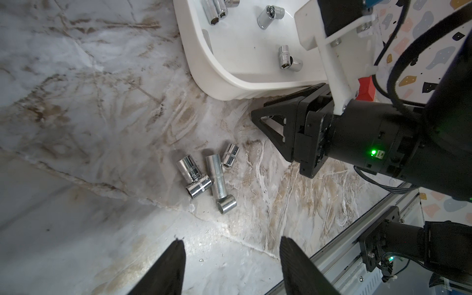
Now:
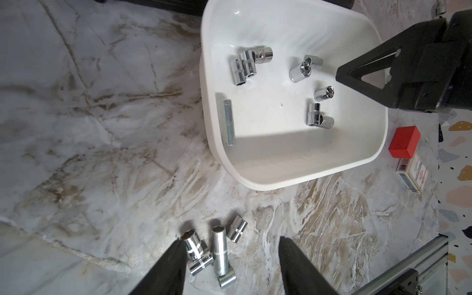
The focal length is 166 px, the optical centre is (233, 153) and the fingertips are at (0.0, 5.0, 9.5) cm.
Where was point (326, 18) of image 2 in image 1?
out of view
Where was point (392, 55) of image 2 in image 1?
out of view
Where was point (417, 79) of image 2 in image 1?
out of view
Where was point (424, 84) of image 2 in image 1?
out of view
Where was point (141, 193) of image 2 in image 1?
[129, 118]
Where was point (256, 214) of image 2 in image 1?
[246, 147]
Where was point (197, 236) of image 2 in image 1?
[192, 159]
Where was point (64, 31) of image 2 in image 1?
out of view
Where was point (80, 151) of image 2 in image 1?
[60, 71]
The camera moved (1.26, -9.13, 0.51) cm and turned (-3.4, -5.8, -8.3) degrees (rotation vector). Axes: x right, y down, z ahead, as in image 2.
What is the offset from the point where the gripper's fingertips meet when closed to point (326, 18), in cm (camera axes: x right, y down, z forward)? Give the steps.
In image 1: out of view, so can't triangulate
Depth by eye ≈ 18.2 cm
Right of the camera ≈ 10.2 cm
Down from the camera ≈ -13.9 cm
From the fingertips = (right, down, depth) - fingertips = (10.2, -13.9, 18.2) - (0.0, 5.0, 9.5) = (10.2, -18.9, 8.7) cm
Between the fingers? no
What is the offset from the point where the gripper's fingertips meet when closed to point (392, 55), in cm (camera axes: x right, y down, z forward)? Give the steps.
In image 1: out of view, so can't triangulate
Depth by eye ≈ 17.0 cm
Right of the camera ≈ 16.3 cm
Down from the camera ≈ -9.4 cm
From the fingertips = (right, down, depth) - fingertips = (16.3, -9.4, 17.0) - (0.0, 5.0, 9.5) = (16.3, -14.4, 7.5) cm
Between the fingers? no
